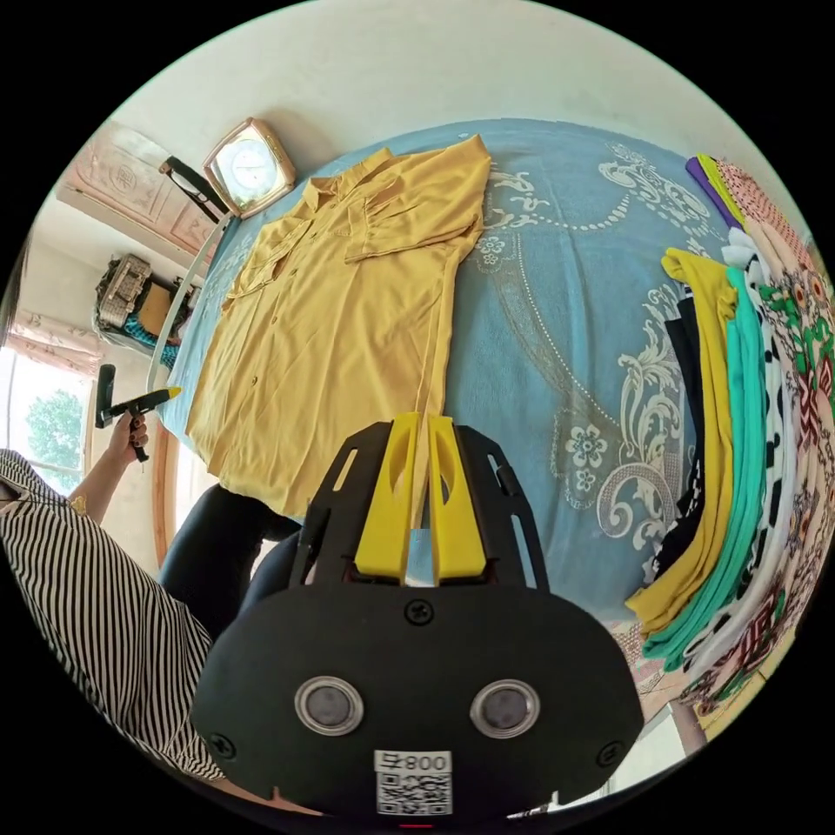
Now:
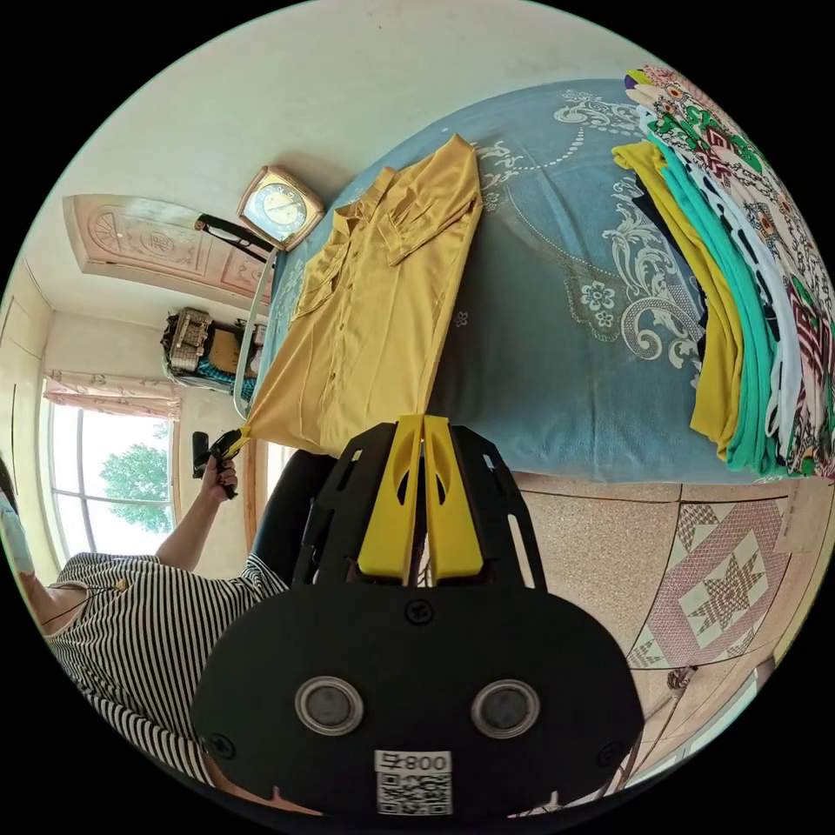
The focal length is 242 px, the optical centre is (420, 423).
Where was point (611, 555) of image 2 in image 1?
hidden
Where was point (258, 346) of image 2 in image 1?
[190, 311]
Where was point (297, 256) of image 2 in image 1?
[249, 228]
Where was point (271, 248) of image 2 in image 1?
[227, 210]
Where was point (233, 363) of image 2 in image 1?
[160, 324]
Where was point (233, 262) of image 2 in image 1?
[187, 215]
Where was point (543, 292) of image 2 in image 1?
[524, 418]
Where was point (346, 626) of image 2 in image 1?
on the gripper
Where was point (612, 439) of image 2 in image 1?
hidden
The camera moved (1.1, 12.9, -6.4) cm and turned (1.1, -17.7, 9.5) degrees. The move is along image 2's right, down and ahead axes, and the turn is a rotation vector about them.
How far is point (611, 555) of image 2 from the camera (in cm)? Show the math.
Same point in image 1: hidden, so can't triangulate
Estimated depth ≈ 55.2 cm
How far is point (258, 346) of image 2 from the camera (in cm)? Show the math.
Same point in image 1: (190, 311)
Lens distortion: too large to triangulate
Estimated depth ≈ 198.0 cm
